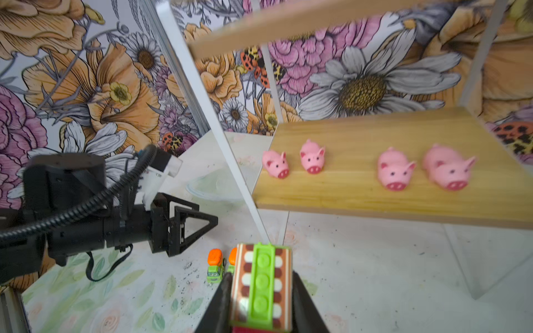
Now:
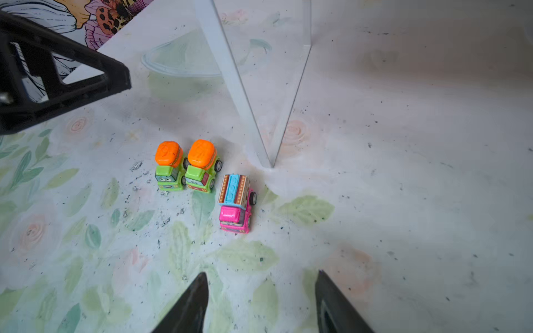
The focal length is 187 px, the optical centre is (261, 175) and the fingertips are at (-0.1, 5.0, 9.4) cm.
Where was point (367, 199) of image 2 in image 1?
[336, 280]
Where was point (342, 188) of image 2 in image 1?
[322, 274]
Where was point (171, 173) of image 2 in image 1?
[218, 270]
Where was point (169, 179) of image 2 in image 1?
[216, 274]
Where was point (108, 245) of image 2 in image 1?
[170, 327]
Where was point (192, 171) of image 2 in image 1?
[230, 267]
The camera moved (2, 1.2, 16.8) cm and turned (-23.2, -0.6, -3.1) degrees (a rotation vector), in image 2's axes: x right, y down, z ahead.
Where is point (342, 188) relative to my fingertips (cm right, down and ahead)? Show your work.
In image 1: (322, 274)
Lens distortion: small
Without the rotation = (322, 274) rotated by (23.2, 0.6, 3.1) degrees = (314, 193)
Disparity in x = 314 − 342 = -28 px
Pixels from centre = 314 − 261 = 53 px
Depth = (focal length × move right − pixels from centre × move ahead) / disparity = (187 × 2 − 53 × 16.8) / (-28) = (374 − 890.4) / (-28) = -516.4 / (-28) = 18.4 cm
Right of the camera = (x − centre x) × depth / focal length = (342 − 261) × 18.4 / 187 = 8.0 cm
Down from the camera = (y − centre y) × depth / focal length = (188 − 175) × 18.4 / 187 = 1.3 cm
From the fingertips = (right, down, depth) − fingertips = (8.0, 1.3, 18.4) − (-0.1, 5.0, 9.4) = (8.1, -3.7, 9.0) cm
If I closed now, would that point be between the fingertips? no
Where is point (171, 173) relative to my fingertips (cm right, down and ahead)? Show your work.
In image 1: (218, 270)
Lens distortion: small
Without the rotation = (218, 270) rotated by (23.2, 0.6, 3.1) degrees = (222, 185)
Disparity in x = 222 − 171 = 51 px
Pixels from centre = 222 − 261 = -39 px
Depth = (focal length × move right − pixels from centre × move ahead) / disparity = (187 × 2 − (-39) × 16.8) / 51 = (374 − (-655.2)) / 51 = 1029.2 / 51 = 20.2 cm
Right of the camera = (x − centre x) × depth / focal length = (171 − 261) × 20.2 / 187 = -9.7 cm
Down from the camera = (y − centre y) × depth / focal length = (173 − 175) × 20.2 / 187 = -0.2 cm
From the fingertips = (right, down, depth) − fingertips = (-9.7, -0.2, 20.2) − (-0.1, 5.0, 9.4) = (-9.6, -5.2, 10.8) cm
If I closed now, would that point be between the fingertips? no
